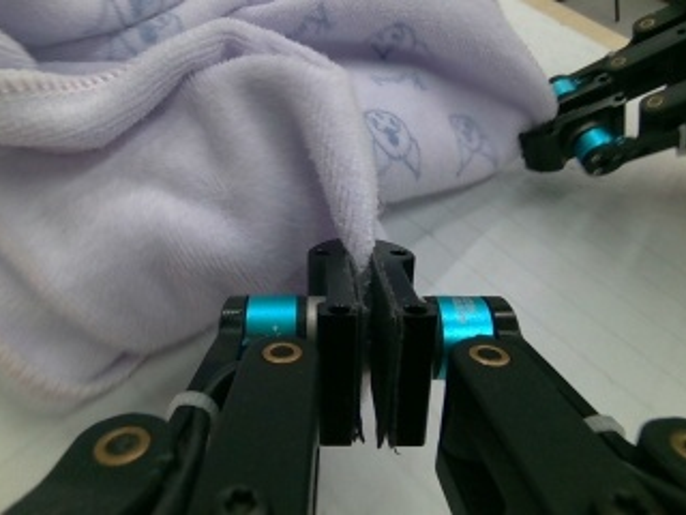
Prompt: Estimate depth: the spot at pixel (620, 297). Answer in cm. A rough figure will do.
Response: roughly 19 cm

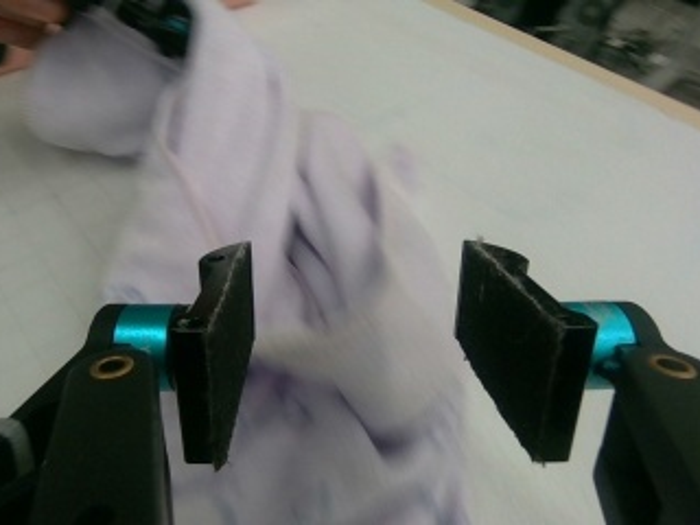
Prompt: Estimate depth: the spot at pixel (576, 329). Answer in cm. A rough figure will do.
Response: roughly 7 cm

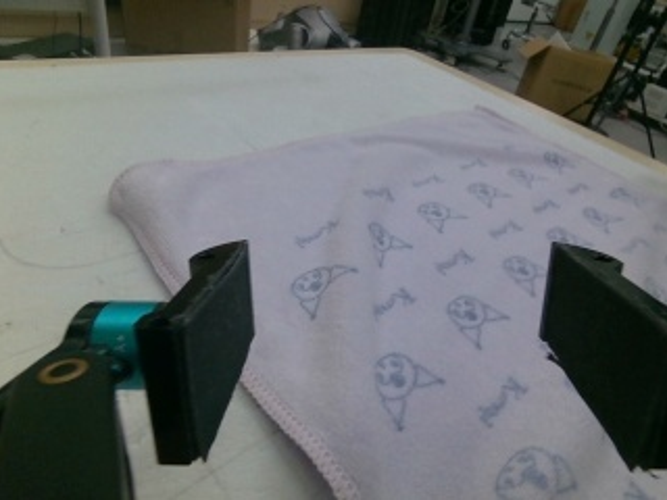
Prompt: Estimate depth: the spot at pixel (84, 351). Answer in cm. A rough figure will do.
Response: roughly 7 cm

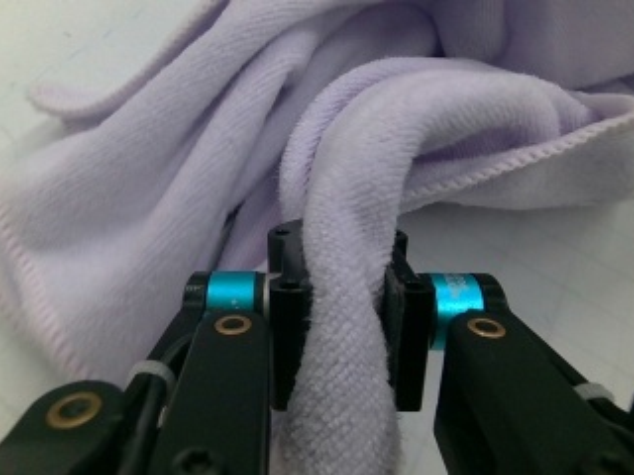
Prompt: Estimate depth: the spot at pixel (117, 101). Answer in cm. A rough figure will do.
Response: roughly 16 cm

